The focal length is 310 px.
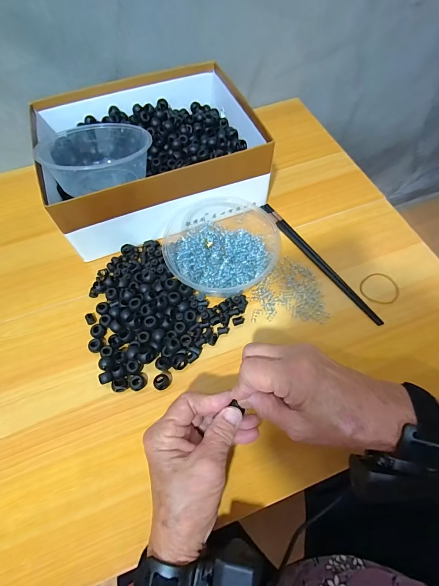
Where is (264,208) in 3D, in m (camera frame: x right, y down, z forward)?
(0.069, -0.130, 0.477)

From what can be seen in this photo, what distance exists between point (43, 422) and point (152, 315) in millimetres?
166

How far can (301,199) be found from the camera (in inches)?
19.70

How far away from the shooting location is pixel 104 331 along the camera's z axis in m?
0.39

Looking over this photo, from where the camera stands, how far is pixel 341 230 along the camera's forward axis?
18.25 inches

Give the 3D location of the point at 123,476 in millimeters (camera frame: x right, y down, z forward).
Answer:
(-99, 188, 318)

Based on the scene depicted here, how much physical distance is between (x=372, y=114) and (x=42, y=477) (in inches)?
36.95

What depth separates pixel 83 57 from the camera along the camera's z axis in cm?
44.9

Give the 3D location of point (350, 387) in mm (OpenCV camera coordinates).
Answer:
(103, 74, 244)

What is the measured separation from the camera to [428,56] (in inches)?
26.24

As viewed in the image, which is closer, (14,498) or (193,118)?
(14,498)

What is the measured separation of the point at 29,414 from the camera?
0.34m

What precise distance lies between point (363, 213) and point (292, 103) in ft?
1.00

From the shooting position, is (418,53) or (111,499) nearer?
(111,499)

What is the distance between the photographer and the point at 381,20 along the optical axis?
0.57 metres

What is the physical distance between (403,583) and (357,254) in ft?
1.21

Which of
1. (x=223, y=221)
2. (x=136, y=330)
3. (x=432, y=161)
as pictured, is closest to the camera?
(x=136, y=330)

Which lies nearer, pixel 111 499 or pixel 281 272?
pixel 111 499

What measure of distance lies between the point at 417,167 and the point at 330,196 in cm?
72.3

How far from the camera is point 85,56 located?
1.473 feet

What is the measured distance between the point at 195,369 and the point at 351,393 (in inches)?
7.29

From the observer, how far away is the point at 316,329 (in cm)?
38.4

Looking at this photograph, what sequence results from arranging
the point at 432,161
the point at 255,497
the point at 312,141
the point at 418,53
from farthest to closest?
1. the point at 432,161
2. the point at 418,53
3. the point at 312,141
4. the point at 255,497
